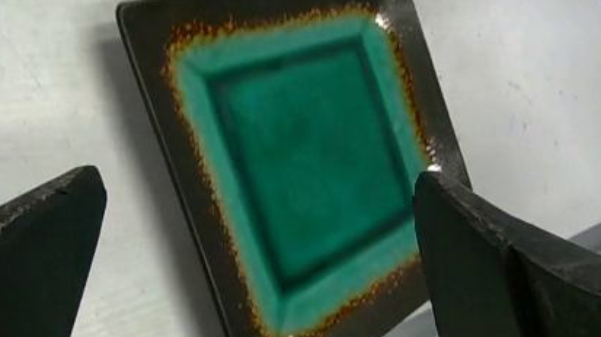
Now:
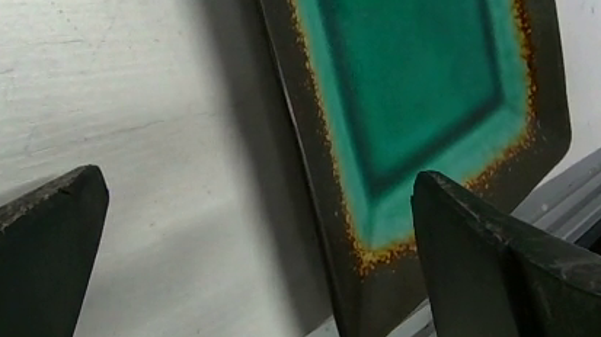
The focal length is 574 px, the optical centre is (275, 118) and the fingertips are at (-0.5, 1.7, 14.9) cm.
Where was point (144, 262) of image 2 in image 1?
out of view
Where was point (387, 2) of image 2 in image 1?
[292, 143]
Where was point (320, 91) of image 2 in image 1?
[226, 215]
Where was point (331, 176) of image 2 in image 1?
[235, 277]
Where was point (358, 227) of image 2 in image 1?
[266, 317]
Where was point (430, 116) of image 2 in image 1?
[337, 229]
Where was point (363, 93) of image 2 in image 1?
[273, 215]
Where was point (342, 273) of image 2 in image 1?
out of view
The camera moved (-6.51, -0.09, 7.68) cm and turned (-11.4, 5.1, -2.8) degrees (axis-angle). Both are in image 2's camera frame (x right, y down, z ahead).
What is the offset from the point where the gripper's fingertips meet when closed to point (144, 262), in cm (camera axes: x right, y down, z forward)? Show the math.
Match in image 1: out of view, so can't triangulate
Estimated depth ≈ 17.4 cm
Right of the camera = (x − centre x) × depth ÷ focal length = (144 − 275) × 17.4 ÷ 574 = -4.0 cm
Down from the camera = (y − centre y) × depth ÷ focal length = (262 − 118) × 17.4 ÷ 574 = 4.4 cm
Offset = (right, down, depth) − fingertips = (-4.0, 4.4, 17.4) − (-0.5, 1.7, 14.9) = (-3.5, 2.7, 2.5) cm
Would closing now pinch that exact spot? no
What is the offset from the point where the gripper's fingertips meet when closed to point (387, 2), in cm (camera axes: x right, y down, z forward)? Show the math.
Match in image 1: (292, 143)
Lens distortion: small
With the camera's turn undone = (292, 143) rotated by (11.4, -5.1, 2.8) degrees = (242, 28)
Disparity in x = 242 − 387 = -145 px
Pixels from centre = 242 − 275 = -33 px
Depth = (focal length × move right − pixels from centre × move ahead) ÷ disparity = (574 × (-6.51) − (-33) × 7.68) ÷ (-145) = (-3736.74 − (-253.44)) ÷ (-145) = -3483.3 ÷ (-145) = 24.0 cm
Right of the camera = (x − centre x) × depth ÷ focal length = (387 − 275) × 24.0 ÷ 574 = 4.7 cm
Down from the camera = (y − centre y) × depth ÷ focal length = (2 − 118) × 24.0 ÷ 574 = -4.9 cm
Offset = (right, down, depth) − fingertips = (4.7, -4.9, 24.0) − (-0.5, 1.7, 14.9) = (5.2, -6.6, 9.1) cm
Would closing now pinch that exact spot? no
